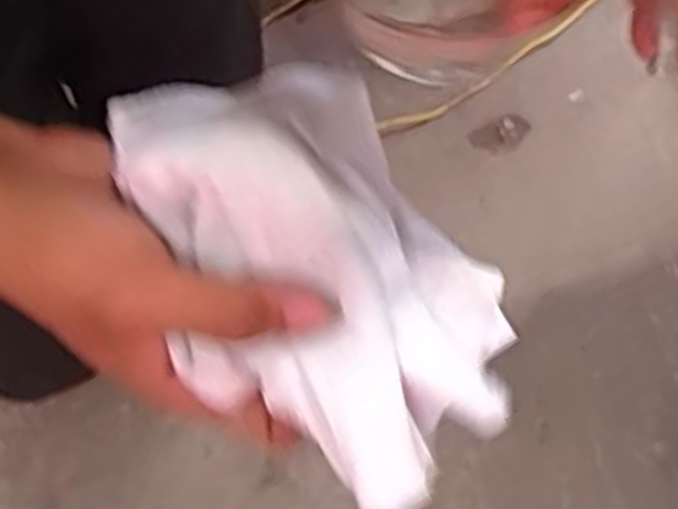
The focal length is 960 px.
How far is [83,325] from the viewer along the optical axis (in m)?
0.313

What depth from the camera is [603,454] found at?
1.117 meters

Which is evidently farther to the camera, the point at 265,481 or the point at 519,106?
the point at 519,106

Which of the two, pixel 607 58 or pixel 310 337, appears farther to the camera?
pixel 607 58

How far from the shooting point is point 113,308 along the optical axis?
0.297m

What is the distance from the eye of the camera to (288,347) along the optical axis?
31.0 cm

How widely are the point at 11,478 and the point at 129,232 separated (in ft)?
2.900

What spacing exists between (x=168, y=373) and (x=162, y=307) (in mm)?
38

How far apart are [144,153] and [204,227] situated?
0.098ft

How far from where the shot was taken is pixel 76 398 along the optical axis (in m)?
1.122

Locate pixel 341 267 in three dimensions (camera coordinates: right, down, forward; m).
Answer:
(0.001, 0.004, 0.305)

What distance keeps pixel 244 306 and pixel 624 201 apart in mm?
983

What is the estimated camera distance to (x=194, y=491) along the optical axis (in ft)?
3.647

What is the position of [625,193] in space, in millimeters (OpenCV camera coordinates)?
(366, -78, 1201)

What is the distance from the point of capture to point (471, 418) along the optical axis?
0.321 m

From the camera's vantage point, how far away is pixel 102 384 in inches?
44.60

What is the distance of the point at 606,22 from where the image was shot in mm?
1242

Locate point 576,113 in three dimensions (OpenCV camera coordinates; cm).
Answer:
(30.7, -18.3, 122.0)

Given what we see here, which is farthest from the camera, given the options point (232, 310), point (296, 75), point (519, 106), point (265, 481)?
point (519, 106)

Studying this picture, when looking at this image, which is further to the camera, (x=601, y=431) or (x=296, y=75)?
(x=601, y=431)

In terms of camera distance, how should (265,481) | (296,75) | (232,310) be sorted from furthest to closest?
1. (265,481)
2. (296,75)
3. (232,310)

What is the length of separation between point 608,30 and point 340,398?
1063 mm

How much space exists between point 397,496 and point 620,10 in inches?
42.63
